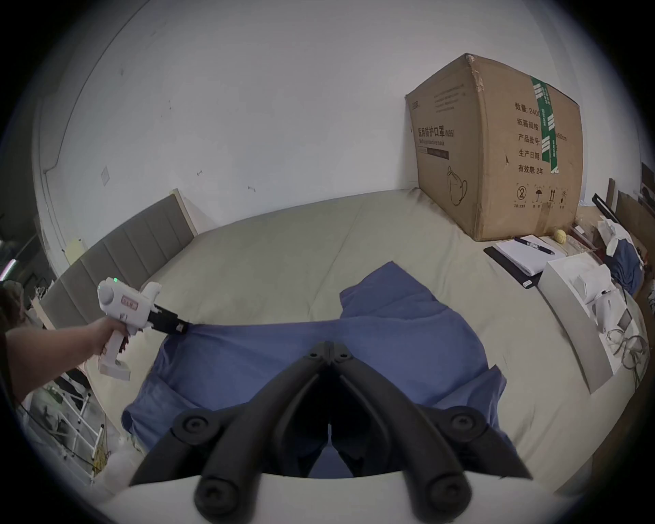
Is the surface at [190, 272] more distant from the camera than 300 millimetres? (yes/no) yes
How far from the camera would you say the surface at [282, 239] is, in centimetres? Somewhere near 69.3 centimetres.
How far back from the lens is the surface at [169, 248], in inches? Depth: 38.0 inches.
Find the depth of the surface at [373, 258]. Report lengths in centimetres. Its depth is about 46.8 centimetres.
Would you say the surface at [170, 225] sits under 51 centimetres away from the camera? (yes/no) no
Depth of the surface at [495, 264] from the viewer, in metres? About 0.341 metres from the camera.
